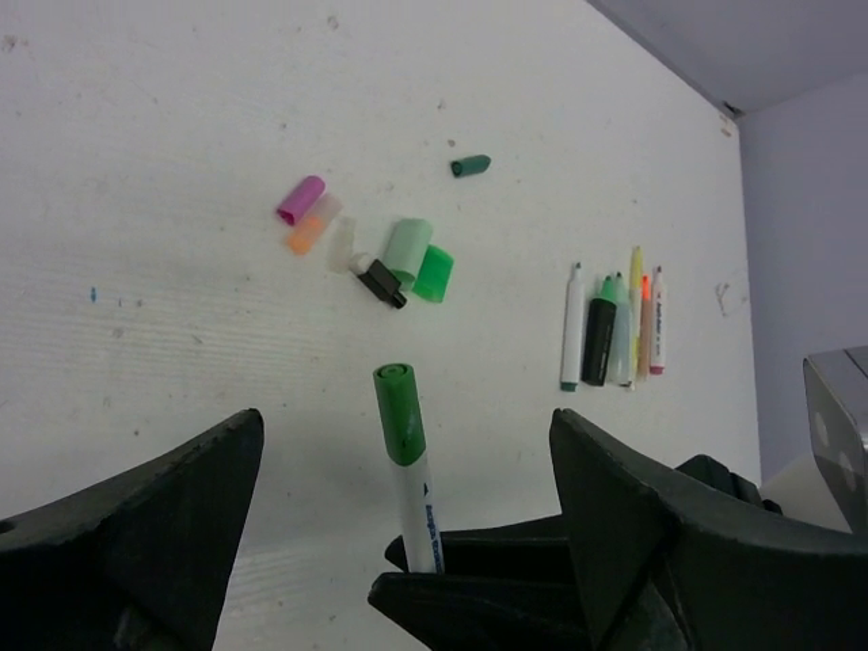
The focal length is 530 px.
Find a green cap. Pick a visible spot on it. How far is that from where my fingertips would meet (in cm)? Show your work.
Where the fingertips would meet: pixel (413, 417), depth ≈ 14.8 cm
Green cap: pixel (436, 271), depth ≈ 34.3 cm
Ahead = object depth - fingertip depth = 34.3 - 14.8 = 19.5 cm
Right of the fingertips ≈ 0.4 cm
Down from the fingertips ≈ -6.2 cm
Straight-line distance = sqrt(ahead^2 + right^2 + down^2) = sqrt(19.5^2 + 0.4^2 + (-6.2)^2) = 20.5 cm
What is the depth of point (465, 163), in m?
0.37
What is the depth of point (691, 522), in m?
0.07
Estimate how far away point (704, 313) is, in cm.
61.3
